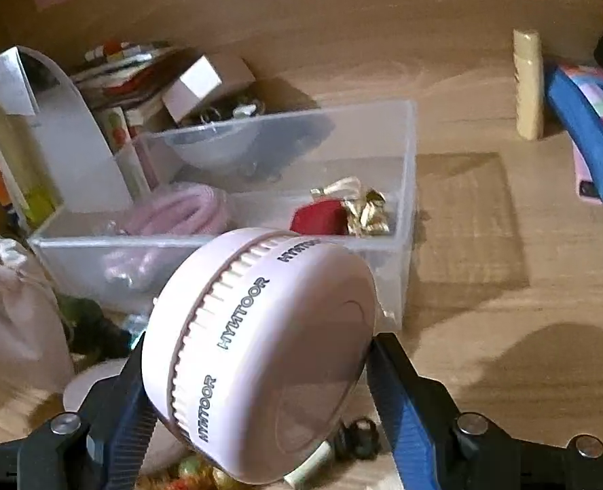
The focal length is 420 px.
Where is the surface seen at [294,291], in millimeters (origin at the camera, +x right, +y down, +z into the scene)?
(-1, 9, 79)

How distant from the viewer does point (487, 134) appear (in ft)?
1.220

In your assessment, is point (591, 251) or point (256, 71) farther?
point (256, 71)

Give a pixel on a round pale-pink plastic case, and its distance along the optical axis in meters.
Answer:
(265, 357), 0.074 meters

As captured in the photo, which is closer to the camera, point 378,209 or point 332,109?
point 378,209

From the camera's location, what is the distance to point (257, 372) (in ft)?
0.240

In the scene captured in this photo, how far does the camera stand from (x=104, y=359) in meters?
0.251

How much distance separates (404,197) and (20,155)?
16.82 inches

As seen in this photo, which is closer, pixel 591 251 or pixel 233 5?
pixel 591 251

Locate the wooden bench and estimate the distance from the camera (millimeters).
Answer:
(577, 297), 208 millimeters

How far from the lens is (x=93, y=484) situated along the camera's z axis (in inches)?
2.31

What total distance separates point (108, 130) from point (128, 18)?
0.492 ft

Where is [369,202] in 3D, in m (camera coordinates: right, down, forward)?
(0.045, -0.028, 0.275)

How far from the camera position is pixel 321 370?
92 mm

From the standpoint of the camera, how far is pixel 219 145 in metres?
0.353

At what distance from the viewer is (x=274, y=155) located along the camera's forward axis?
34.7cm

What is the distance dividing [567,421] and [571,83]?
267 mm

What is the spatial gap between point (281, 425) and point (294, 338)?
0.022 metres

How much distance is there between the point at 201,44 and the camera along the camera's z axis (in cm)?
42.0
